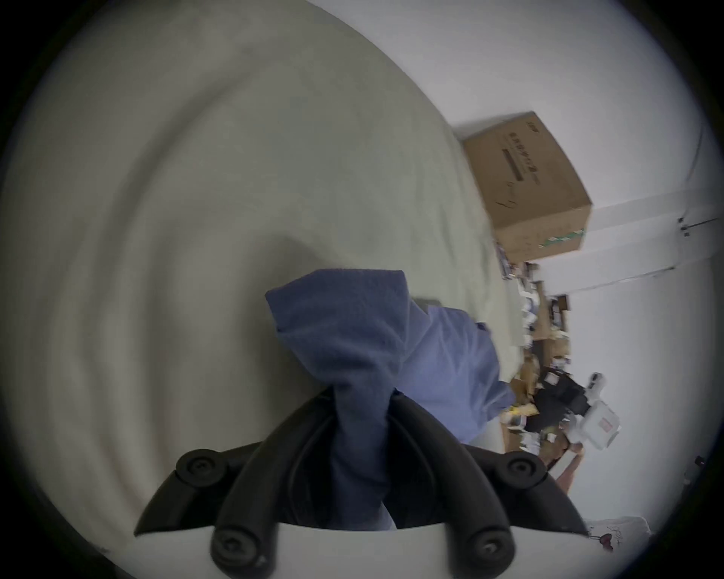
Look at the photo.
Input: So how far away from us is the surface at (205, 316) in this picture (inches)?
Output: The depth is 3.6 inches.
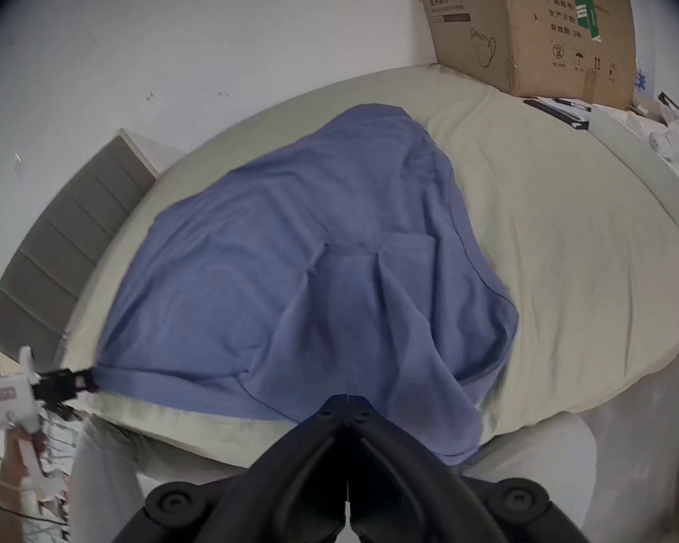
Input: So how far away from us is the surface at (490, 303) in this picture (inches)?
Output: The depth is 6.6 inches.
